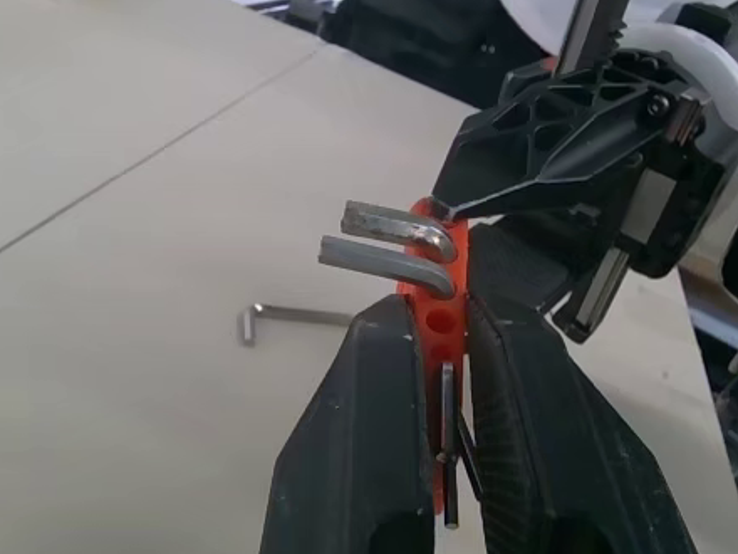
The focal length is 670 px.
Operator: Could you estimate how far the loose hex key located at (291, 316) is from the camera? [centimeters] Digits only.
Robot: 33.0
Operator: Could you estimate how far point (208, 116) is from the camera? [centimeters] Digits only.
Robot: 48.5
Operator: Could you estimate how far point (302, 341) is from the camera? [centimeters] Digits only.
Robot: 32.0
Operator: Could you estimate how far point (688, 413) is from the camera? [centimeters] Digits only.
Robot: 39.7
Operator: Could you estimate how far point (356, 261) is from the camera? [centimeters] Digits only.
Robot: 9.1
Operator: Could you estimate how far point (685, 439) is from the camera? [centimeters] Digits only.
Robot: 37.6
